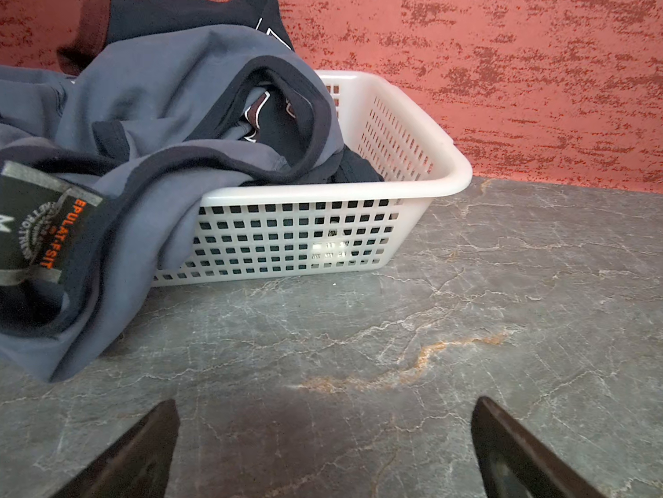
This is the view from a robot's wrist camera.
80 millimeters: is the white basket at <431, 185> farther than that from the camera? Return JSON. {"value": true}
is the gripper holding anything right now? No, there's nothing between its fingers.
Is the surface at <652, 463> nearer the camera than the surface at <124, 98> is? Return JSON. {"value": true}
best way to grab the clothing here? Pinch a loose fold and lift slowly.
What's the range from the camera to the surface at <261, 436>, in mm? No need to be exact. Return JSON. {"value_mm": 179}
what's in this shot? A white plastic basket with blue-grey and dark clothing spilling over its side, on a dark veined stone-look surface against a mottled red background, with two dark gripper fingers at the bottom edge.
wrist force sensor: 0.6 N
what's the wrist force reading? The wrist force sensor reads 0.6 N.
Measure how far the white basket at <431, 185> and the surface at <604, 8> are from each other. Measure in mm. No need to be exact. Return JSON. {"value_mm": 340}
